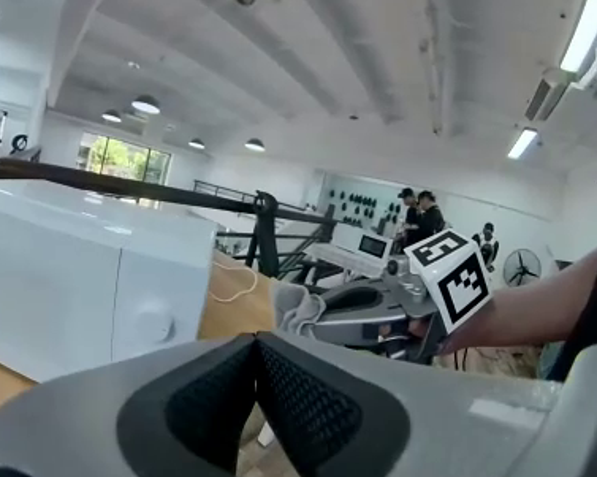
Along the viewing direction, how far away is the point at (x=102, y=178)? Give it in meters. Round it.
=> 0.81 m
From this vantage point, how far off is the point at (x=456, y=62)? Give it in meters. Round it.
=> 2.62 m
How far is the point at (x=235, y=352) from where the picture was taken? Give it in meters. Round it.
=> 0.09 m
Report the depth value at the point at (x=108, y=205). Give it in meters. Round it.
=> 0.34 m
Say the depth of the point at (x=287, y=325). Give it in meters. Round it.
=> 0.24 m
